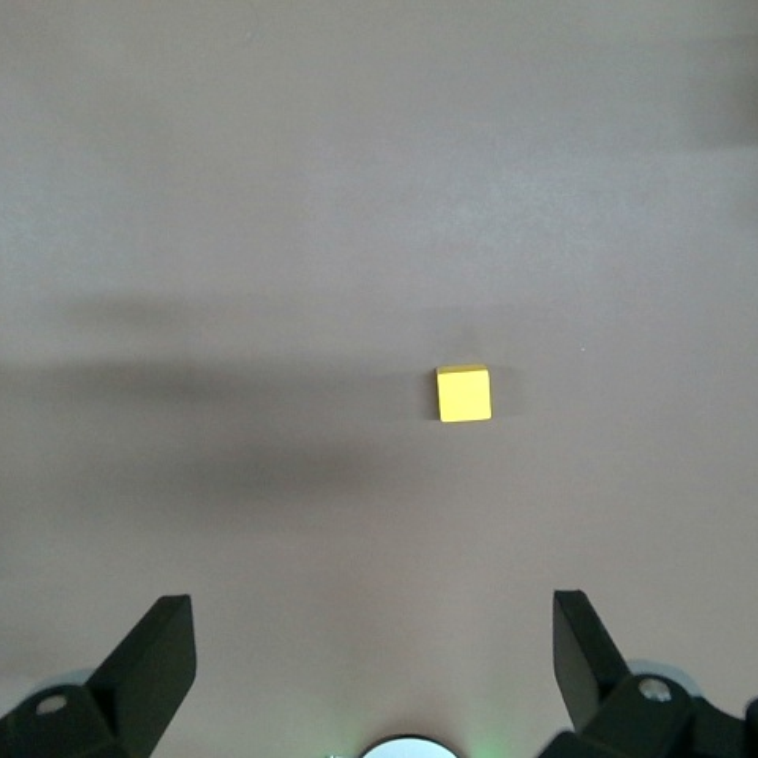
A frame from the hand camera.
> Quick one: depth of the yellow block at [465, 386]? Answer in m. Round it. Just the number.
0.60
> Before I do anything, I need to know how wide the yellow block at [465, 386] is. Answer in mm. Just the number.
49
